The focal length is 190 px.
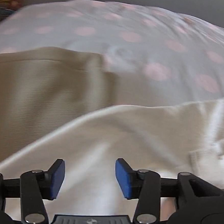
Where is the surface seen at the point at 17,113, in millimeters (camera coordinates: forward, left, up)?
(254, 137, -1)

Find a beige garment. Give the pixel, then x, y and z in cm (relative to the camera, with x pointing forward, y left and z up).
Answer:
(39, 91), at (27.7, 11.1, 3.3)

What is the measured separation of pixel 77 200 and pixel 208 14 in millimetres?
1781

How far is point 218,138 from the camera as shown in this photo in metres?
0.327

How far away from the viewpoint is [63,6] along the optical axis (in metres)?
0.738

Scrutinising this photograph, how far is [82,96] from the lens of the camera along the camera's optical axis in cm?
29.2

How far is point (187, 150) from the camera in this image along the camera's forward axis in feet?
1.037

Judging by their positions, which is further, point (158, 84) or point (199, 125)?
point (158, 84)

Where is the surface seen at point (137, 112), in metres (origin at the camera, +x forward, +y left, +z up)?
(0.276, -0.038, -0.001)

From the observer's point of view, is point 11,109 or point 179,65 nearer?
point 11,109

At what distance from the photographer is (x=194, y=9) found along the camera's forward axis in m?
1.387

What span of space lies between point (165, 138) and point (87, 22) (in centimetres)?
50.9

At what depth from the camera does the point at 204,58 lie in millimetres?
542

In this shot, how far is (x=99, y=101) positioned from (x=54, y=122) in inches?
2.97

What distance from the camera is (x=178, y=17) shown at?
2.459 feet

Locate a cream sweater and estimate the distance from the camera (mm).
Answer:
[141, 136], 281 mm

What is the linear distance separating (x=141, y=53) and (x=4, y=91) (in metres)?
0.363

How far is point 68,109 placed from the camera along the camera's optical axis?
270mm

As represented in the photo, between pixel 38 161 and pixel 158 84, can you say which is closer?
pixel 38 161
